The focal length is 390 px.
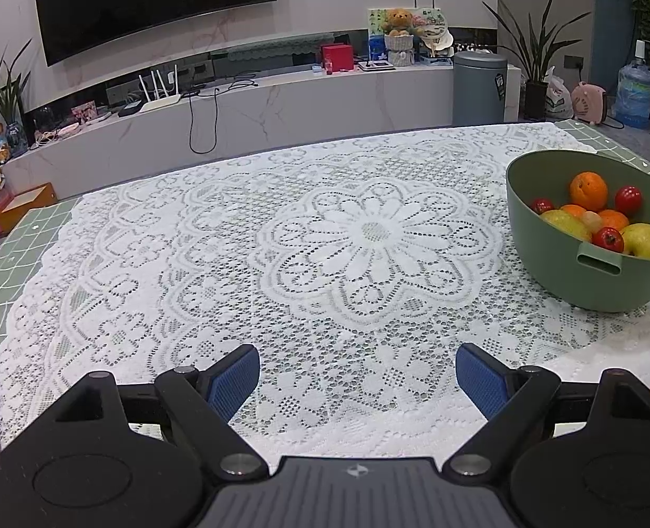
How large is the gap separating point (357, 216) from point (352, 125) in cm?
145.0

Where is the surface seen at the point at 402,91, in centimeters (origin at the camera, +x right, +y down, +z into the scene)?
(35.3, -80.5, 168.0)

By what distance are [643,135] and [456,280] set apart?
2362 millimetres

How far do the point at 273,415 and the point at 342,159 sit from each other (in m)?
0.41

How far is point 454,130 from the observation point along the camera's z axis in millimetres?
631

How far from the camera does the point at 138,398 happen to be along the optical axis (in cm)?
9.2

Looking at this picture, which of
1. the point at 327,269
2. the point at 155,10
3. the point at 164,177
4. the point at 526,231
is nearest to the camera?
the point at 526,231

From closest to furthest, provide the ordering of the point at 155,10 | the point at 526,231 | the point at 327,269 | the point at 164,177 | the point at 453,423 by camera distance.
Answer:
1. the point at 453,423
2. the point at 526,231
3. the point at 327,269
4. the point at 164,177
5. the point at 155,10

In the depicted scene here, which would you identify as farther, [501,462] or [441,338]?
[441,338]

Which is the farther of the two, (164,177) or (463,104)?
(463,104)

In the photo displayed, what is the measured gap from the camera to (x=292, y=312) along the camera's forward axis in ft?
1.07

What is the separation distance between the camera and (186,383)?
93 millimetres

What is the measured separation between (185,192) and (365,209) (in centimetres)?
27.5

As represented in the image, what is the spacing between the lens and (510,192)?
11.39 inches

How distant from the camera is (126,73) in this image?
64.74 inches

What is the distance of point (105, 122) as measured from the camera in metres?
1.61

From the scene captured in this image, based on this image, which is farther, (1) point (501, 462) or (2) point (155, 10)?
(2) point (155, 10)

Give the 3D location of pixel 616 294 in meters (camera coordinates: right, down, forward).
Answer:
(0.217, 0.024, 0.235)

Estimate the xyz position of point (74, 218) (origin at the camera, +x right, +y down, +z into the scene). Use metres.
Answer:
(-0.409, -0.071, 0.542)

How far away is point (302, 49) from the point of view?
5.778 ft

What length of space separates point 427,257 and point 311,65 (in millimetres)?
1759

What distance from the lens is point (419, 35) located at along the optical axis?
1.70 m

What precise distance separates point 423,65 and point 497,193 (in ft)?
5.11
